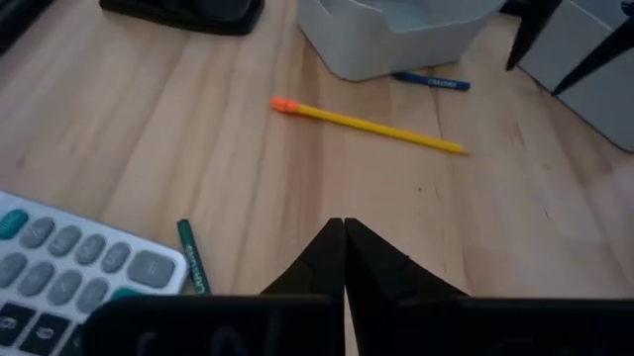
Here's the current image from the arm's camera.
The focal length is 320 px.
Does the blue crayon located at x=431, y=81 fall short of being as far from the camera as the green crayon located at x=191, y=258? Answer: no
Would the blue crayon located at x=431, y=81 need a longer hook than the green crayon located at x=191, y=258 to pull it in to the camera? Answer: yes
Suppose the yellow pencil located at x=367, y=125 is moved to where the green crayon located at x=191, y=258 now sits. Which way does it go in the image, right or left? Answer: left
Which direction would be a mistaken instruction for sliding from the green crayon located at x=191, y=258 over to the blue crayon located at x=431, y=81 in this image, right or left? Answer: left
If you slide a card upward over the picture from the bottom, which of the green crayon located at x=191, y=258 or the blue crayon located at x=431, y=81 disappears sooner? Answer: the green crayon
